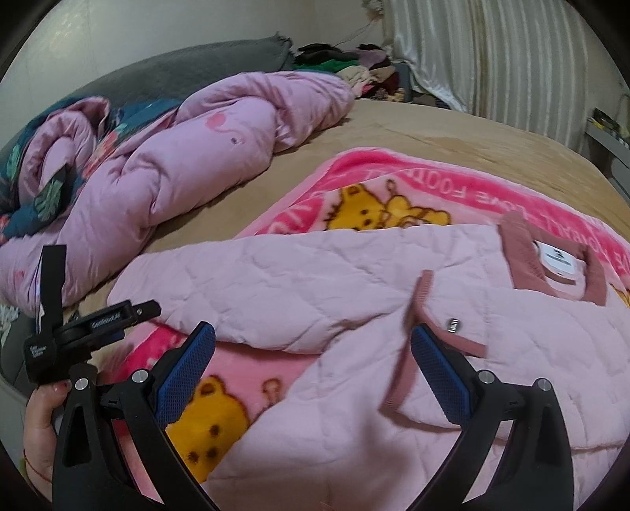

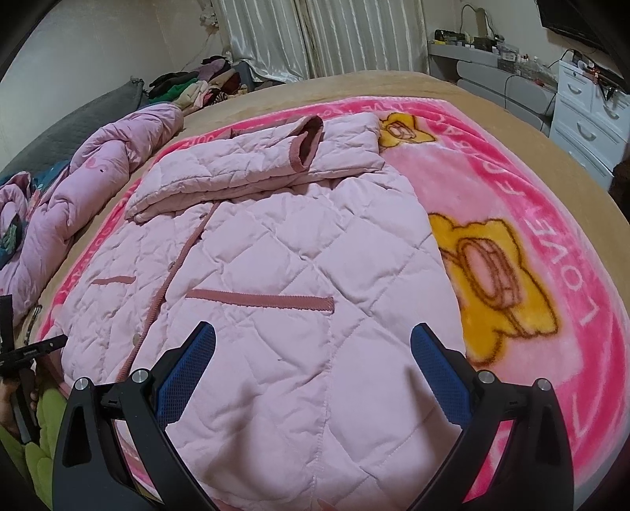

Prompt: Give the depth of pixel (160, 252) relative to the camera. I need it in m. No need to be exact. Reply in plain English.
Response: In camera coordinates, pixel (160, 252) has a depth of 0.28 metres.

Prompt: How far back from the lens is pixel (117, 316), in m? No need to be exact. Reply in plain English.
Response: The estimated depth of pixel (117, 316) from the camera is 0.21 metres.

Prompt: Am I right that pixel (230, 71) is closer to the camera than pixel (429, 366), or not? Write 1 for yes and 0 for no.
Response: 0

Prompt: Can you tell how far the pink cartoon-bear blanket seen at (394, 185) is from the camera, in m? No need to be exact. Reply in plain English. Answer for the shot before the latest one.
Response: The distance between the lens and the pink cartoon-bear blanket seen at (394, 185) is 0.42 metres.

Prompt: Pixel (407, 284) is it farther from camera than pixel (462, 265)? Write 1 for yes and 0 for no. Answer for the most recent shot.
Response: 0

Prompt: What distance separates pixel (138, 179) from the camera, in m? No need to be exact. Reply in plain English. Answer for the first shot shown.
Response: By my estimate, pixel (138, 179) is 0.39 metres from the camera.

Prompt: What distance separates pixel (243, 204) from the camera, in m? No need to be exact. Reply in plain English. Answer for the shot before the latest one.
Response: The distance from the camera to pixel (243, 204) is 0.52 metres.

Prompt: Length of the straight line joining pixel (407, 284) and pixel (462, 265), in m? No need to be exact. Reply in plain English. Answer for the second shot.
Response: From pixel (407, 284) to pixel (462, 265) it is 0.09 metres.

